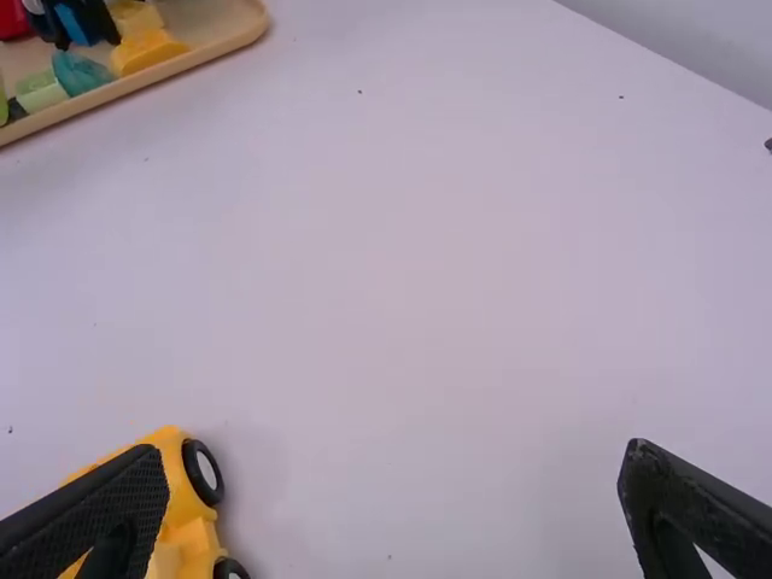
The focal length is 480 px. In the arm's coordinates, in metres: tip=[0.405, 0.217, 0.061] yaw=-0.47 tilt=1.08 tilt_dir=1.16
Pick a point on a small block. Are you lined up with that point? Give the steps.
Small block: at (81, 75)
Spot straight below the gripper: (425, 544)
Offset right in the picture ≈ -0.246 m
Offset up in the picture ≈ 0.323 m
Picture right, in the arm's axes = (cos(yaw), sin(yaw)) = (cos(-0.47), sin(-0.47)) = (0.892, -0.453)
Picture up, in the arm's axes = (-sin(yaw), cos(yaw)) = (0.453, 0.892)
Move = offset right · picture right + offset up · picture up = -0.246 · (0.892, -0.453) + 0.323 · (0.453, 0.892) = (-0.073, 0.400) m
New position = tip + move = (0.405, 0.217) + (-0.073, 0.400) = (0.332, 0.617) m
Length of the move = √((-0.073)² + 0.400²) = 0.407 m
Lined up (within 0.02 m)? 0.407 ≥ 0.02, so no
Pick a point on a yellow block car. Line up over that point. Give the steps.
Yellow block car: at (188, 551)
Spot straight below the gripper: (425, 544)
Offset right in the picture ≈ -0.080 m
Offset up in the picture ≈ -0.005 m
Picture right, in the arm's axes = (cos(yaw), sin(yaw)) = (cos(-0.47), sin(-0.47)) = (0.892, -0.453)
Picture up, in the arm's axes = (-sin(yaw), cos(yaw)) = (0.453, 0.892)
Move = offset right · picture right + offset up · picture up = -0.080 · (0.892, -0.453) + (-0.005) · (0.453, 0.892) = (-0.074, 0.032) m
New position = tip + move = (0.405, 0.217) + (-0.074, 0.032) = (0.331, 0.249) m
Length of the move = √((-0.074)² + 0.032²) = 0.081 m
Lined up already (within 0.02 m)? 0.081 ≥ 0.02, so no
